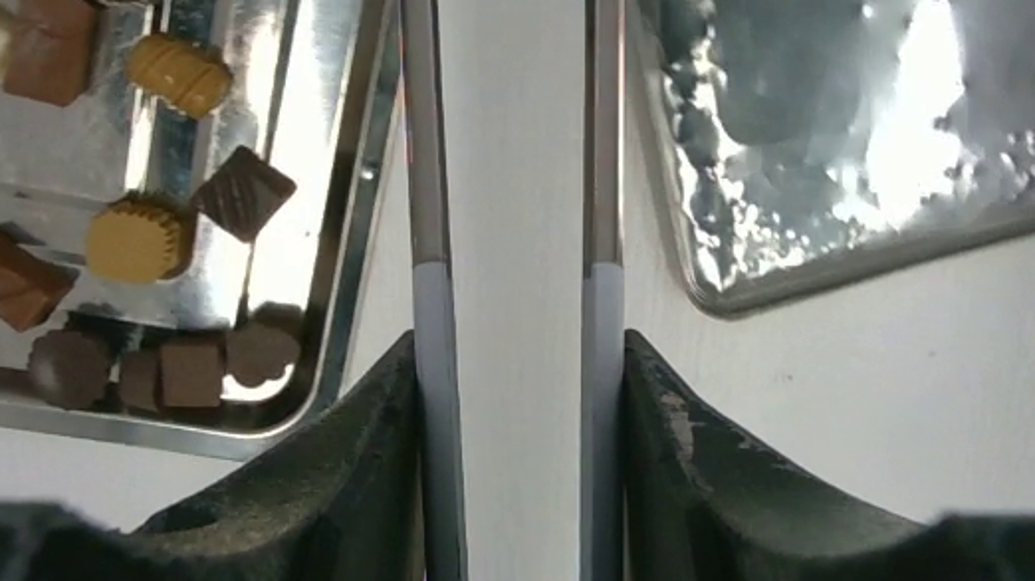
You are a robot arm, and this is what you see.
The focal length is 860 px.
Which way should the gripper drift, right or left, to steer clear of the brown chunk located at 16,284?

Right

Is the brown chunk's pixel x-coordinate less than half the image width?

Yes

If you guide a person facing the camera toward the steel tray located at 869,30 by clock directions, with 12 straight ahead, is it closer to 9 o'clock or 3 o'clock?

9 o'clock

